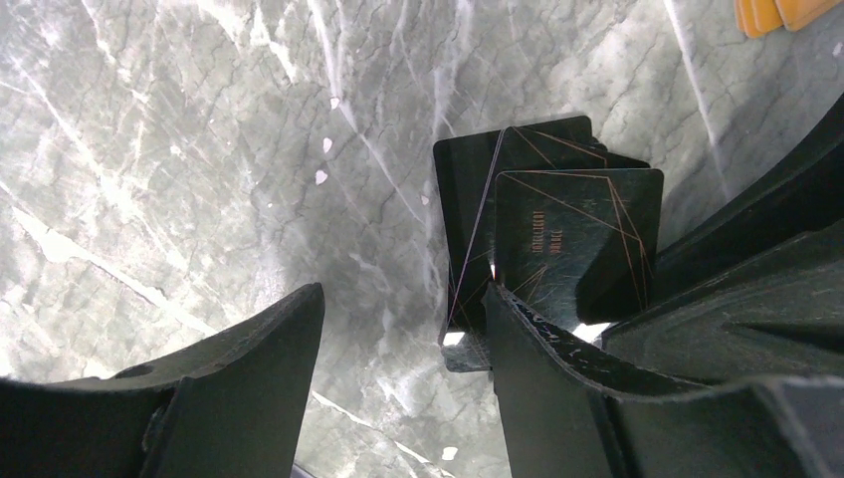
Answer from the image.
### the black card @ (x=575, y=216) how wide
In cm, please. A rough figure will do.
approx. 6 cm

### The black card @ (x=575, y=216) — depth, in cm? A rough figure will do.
approx. 14 cm

